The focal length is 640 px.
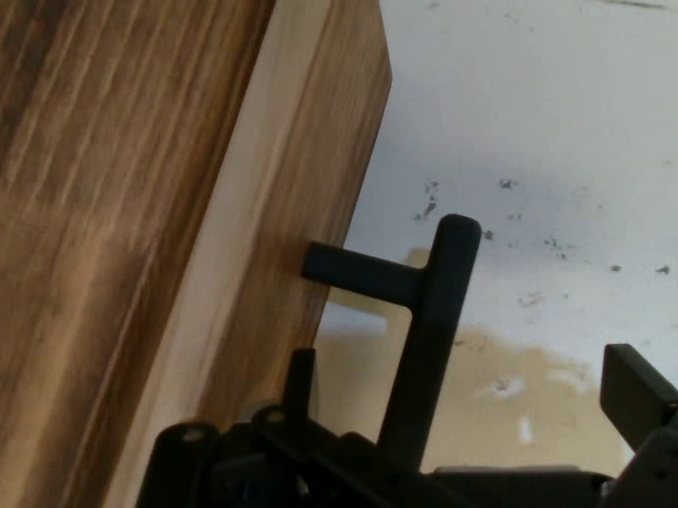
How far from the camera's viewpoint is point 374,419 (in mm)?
275

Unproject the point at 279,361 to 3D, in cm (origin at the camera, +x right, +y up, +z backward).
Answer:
(-2.2, -3.9, -23.0)

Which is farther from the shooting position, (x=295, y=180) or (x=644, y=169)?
(x=644, y=169)

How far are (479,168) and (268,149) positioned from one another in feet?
0.467

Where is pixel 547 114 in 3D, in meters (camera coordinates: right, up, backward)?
(0.094, 0.063, -0.293)

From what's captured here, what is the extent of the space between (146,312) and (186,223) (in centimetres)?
2.5

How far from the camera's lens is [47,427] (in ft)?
0.513

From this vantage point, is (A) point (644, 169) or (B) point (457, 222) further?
(A) point (644, 169)

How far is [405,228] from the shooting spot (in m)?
0.293

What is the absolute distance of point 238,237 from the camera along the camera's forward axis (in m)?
0.175

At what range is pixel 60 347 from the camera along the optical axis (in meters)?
0.158

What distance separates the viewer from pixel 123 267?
0.161m

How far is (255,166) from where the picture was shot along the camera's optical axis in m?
0.177

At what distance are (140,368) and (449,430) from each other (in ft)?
0.482

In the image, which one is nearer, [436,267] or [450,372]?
[436,267]

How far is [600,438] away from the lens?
0.257m
